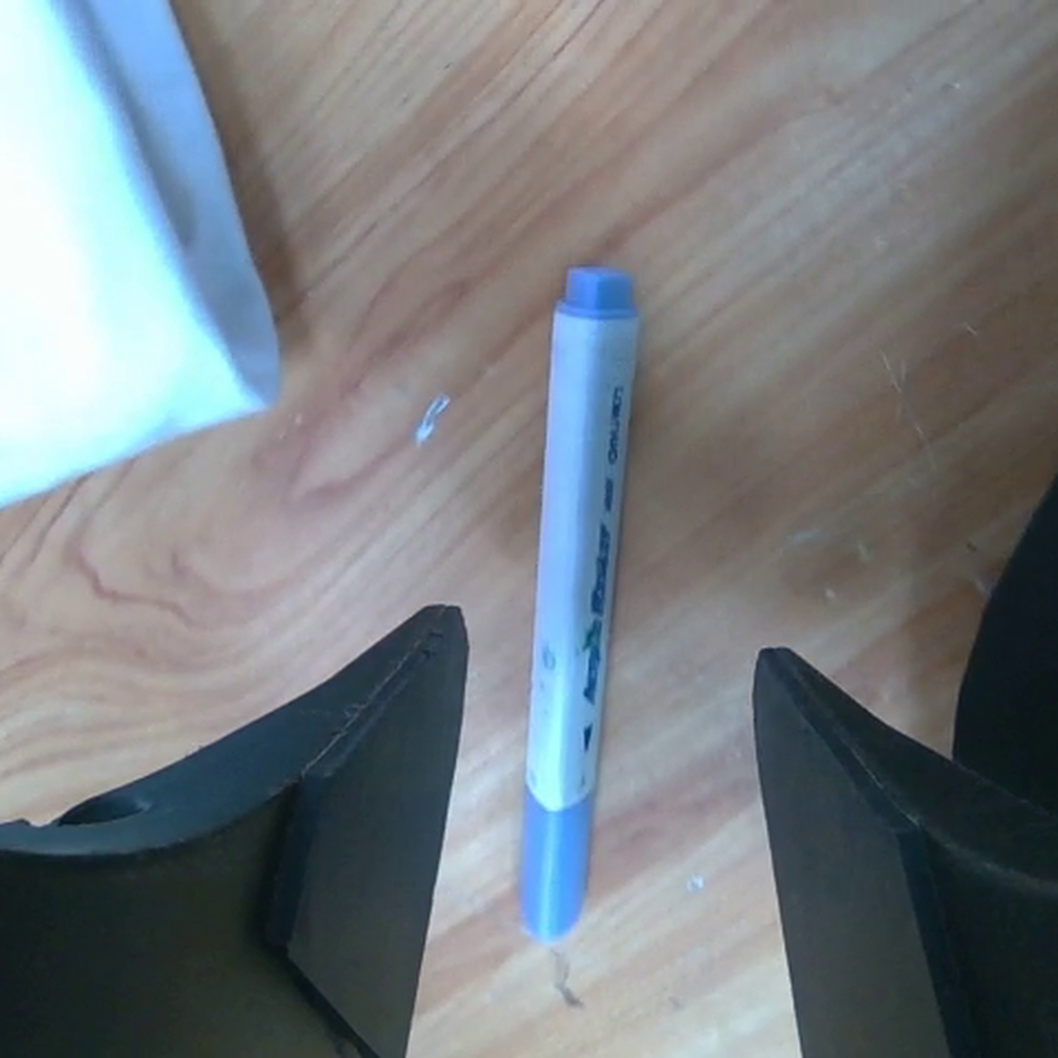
Q: depth of the blue-and-white marker at (580, 574)
Measure in centimetres. Round it.
A: 16
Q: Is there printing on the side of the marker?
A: Yes, there is dark printing along the side of the marker.
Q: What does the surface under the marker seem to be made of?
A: Wood, or a wood-look material
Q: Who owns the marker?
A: I can't tell from the photo who owns the marker.
